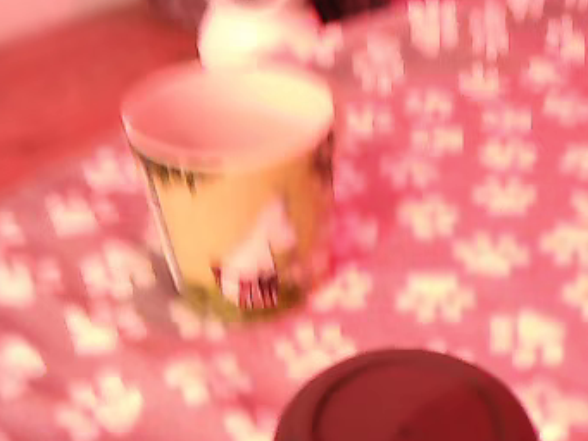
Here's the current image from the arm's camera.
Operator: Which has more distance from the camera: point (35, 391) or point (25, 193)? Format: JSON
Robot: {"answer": "point (25, 193)"}
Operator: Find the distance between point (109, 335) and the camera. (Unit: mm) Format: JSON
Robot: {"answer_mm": 327}
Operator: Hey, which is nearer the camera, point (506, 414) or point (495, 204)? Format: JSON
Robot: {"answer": "point (506, 414)"}
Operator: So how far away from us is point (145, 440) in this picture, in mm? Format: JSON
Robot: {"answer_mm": 278}
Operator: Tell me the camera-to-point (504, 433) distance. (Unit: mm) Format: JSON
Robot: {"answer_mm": 98}
